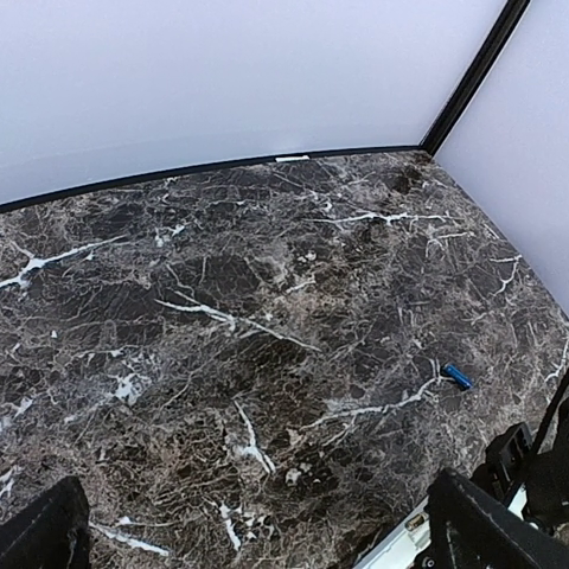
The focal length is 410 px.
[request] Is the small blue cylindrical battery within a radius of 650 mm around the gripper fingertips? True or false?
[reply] true
